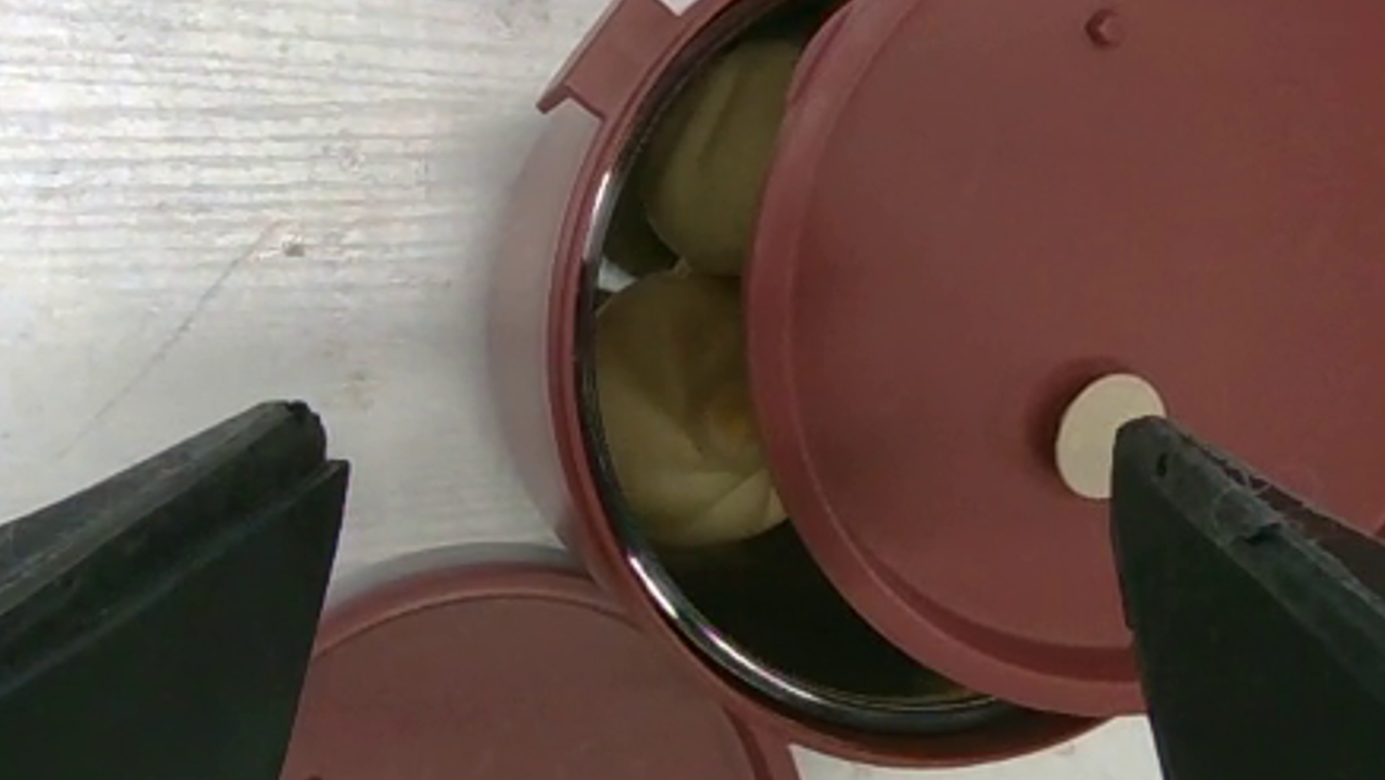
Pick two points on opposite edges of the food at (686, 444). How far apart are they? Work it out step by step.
True size ~ 5.5 cm
Edge pixels: (651, 276), (708, 546)
Apparent size = sqrt((708 - 651)**2 + (546 - 276)**2) = 276 px
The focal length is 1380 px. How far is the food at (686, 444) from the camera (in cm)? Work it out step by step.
Distance from the camera = focal length * true size / apparent size = 1380 * 5.5 / 276 = 27.5 cm
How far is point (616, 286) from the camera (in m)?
0.28
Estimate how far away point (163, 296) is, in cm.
27.4
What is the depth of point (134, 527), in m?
0.10
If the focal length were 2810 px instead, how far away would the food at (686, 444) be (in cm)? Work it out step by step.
Distance from the camera = focal length * true size / apparent size = 2810 * 5.5 / 276 = 56.0 cm
